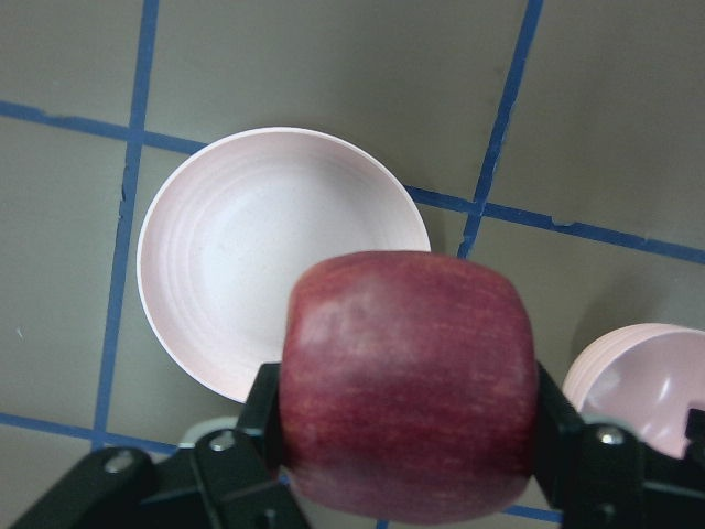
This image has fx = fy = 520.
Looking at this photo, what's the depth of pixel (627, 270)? 0.380 m
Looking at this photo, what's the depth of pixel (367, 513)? 0.132 m
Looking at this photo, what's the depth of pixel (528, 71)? 0.343 m
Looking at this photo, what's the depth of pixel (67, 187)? 0.357 m
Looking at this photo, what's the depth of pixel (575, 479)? 0.085 m
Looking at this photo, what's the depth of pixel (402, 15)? 0.333 m
